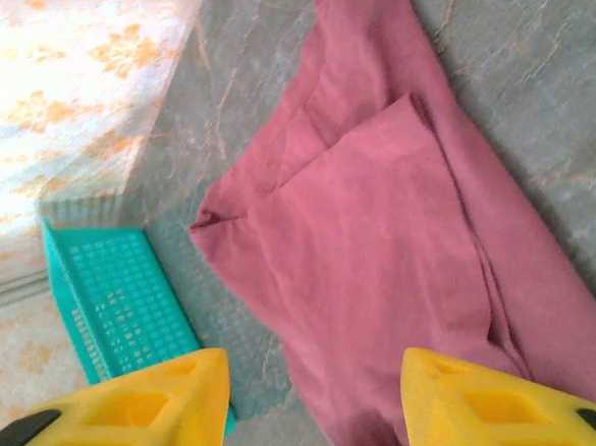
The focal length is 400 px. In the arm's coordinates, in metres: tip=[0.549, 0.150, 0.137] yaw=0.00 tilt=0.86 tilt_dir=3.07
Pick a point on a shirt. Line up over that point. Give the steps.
Shirt: pixel (391, 251)
Spot straight below the gripper: (523, 234)
Gap right in the image ≈ -0.058 m
Gap up in the image ≈ -0.028 m
Image right, in the arm's axes = (cos(yaw), sin(yaw)) = (cos(0.00), sin(0.00)) = (1.000, 0.000)
Image up, in the arm's axes = (-sin(yaw), cos(yaw)) = (0.000, 1.000)
Move = gap right * image right + gap up * image up = -0.058 * (1.000, 0.000) + (-0.028) * (0.000, 1.000) = (-0.058, -0.028) m
New position = tip + move = (0.549, 0.150) + (-0.058, -0.028) = (0.491, 0.122) m
Length of the move = sqrt((-0.058)^2 + (-0.028)^2) = 0.064 m
Lined up already (within 0.02 m)? 0.064 >= 0.02, so no
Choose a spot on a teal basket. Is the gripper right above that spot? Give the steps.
Teal basket: pixel (106, 301)
Spot straight below the gripper: (523, 234)
Gap right in the image ≈ -0.371 m
Gap up in the image ≈ -0.187 m
Image right, in the arm's axes = (cos(yaw), sin(yaw)) = (cos(0.00), sin(0.00)) = (1.000, 0.000)
Image up, in the arm's axes = (-sin(yaw), cos(yaw)) = (0.000, 1.000)
Move = gap right * image right + gap up * image up = -0.371 * (1.000, 0.000) + (-0.187) * (0.000, 1.000) = (-0.371, -0.187) m
New position = tip + move = (0.549, 0.150) + (-0.371, -0.187) = (0.178, -0.037) m
Length of the move = sqrt((-0.371)^2 + (-0.187)^2) = 0.415 m
Lined up (within 0.02 m)? 0.415 >= 0.02, so no
